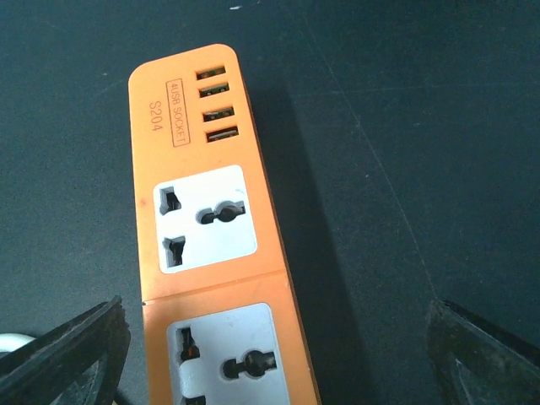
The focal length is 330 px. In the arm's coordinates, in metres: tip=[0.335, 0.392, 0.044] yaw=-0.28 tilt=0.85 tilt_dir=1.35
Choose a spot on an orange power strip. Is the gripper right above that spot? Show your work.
Orange power strip: pixel (203, 219)
Spot straight below the gripper: (277, 319)
Error right in the image ~ -0.027 m
Error up in the image ~ 0.035 m
Image right, in the arm's axes = (cos(yaw), sin(yaw)) = (cos(-0.28), sin(-0.28)) = (0.961, -0.276)
Image up, in the arm's axes = (-sin(yaw), cos(yaw)) = (0.276, 0.961)
Move = error right * image right + error up * image up = -0.027 * (0.961, -0.276) + 0.035 * (0.276, 0.961) = (-0.016, 0.041) m
Target = tip + move = (0.335, 0.392) + (-0.016, 0.041) = (0.319, 0.433) m
Distance to move = sqrt((-0.016)**2 + 0.041**2) = 0.044 m
Lined up (within 0.02 m)? 0.044 >= 0.02, so no
